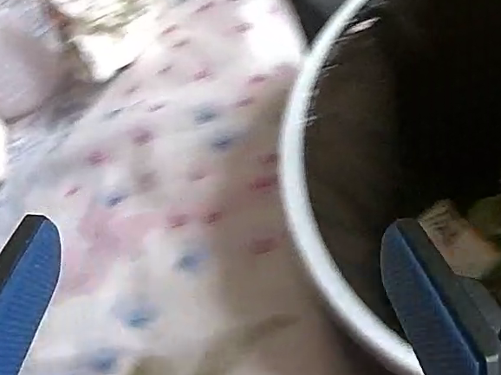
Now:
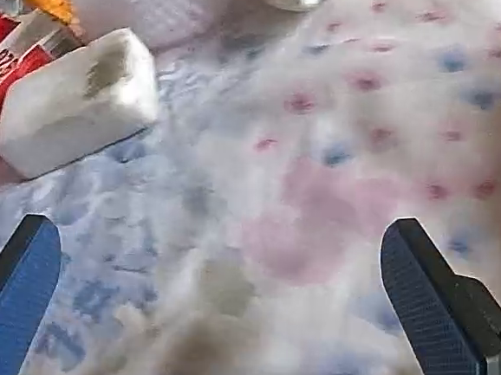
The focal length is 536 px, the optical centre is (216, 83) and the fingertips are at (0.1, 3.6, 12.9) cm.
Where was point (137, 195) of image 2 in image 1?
out of view
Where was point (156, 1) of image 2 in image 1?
[4, 81]
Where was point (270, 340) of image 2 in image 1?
[59, 339]
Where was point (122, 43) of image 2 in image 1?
out of view
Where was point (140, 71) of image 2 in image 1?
out of view
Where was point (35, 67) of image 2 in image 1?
out of view
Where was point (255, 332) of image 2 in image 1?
[49, 333]
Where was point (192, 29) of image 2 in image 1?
[34, 102]
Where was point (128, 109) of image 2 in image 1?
out of view
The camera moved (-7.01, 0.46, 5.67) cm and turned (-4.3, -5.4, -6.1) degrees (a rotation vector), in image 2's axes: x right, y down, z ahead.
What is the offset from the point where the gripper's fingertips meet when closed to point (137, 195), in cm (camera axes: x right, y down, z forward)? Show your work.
Match in image 1: out of view, so can't triangulate
Depth ≈ 21.7 cm
Right of the camera = (x - centre x) · depth / focal length = (137 - 216) · 21.7 / 536 = -3.2 cm
Down from the camera = (y - centre y) · depth / focal length = (195 - 83) · 21.7 / 536 = 4.5 cm
From the fingertips = (right, down, depth) - fingertips = (-3.2, 4.5, 21.7) - (0.1, 3.6, 12.9) = (-3.3, 0.9, 8.8) cm
Would closing now pinch that exact spot? no
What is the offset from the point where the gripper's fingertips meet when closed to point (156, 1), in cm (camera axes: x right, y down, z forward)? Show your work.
Match in image 1: (4, 81)
Lens distortion: too large to triangulate
Depth ≈ 25.9 cm
Right of the camera = (x - centre x) · depth / focal length = (156 - 216) · 25.9 / 536 = -2.9 cm
Down from the camera = (y - centre y) · depth / focal length = (1 - 83) · 25.9 / 536 = -4.0 cm
From the fingertips = (right, down, depth) - fingertips = (-2.9, -4.0, 25.9) - (0.1, 3.6, 12.9) = (-3.0, -7.6, 13.0) cm
Would closing now pinch that exact spot? no
